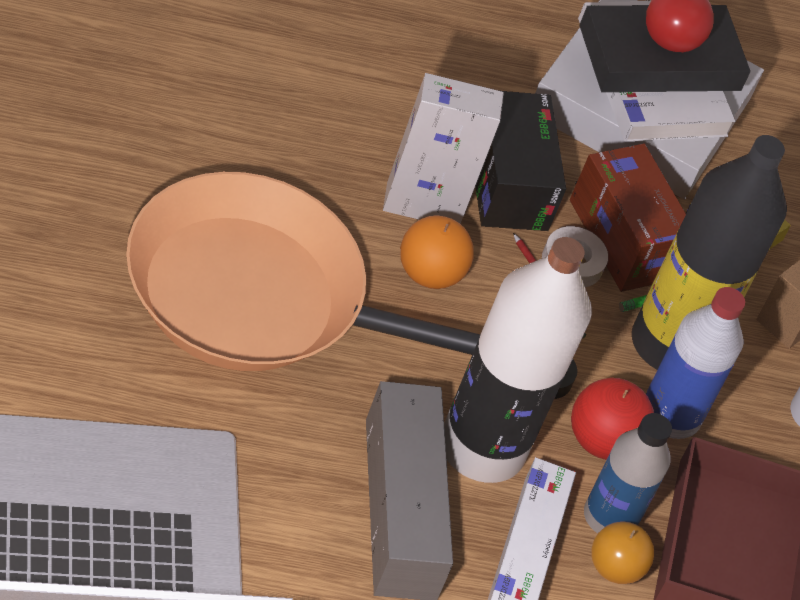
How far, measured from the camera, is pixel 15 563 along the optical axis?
8.676 feet

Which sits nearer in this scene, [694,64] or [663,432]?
[663,432]

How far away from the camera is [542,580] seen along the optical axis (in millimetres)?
2732

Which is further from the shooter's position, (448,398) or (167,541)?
(448,398)

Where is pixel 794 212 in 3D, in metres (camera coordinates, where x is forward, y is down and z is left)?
(3.150, -0.094, -0.426)

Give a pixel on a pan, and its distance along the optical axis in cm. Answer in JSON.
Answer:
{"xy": [257, 274], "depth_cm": 292.5}

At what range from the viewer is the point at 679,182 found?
3.11 m

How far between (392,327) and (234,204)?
22.1 centimetres

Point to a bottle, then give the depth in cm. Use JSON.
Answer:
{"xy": [630, 474], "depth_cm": 274.9}

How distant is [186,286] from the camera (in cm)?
289.5

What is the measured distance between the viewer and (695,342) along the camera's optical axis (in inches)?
111.02

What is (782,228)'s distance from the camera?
121.81 inches

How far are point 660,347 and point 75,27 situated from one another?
0.70 meters

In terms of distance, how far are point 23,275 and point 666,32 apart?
2.381 ft

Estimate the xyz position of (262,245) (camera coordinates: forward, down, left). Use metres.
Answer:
(2.949, -0.055, 0.139)

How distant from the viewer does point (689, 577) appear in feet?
9.25

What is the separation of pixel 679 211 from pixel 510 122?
199mm

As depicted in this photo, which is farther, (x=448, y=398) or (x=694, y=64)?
(x=694, y=64)

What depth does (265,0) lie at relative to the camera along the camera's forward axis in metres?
3.17
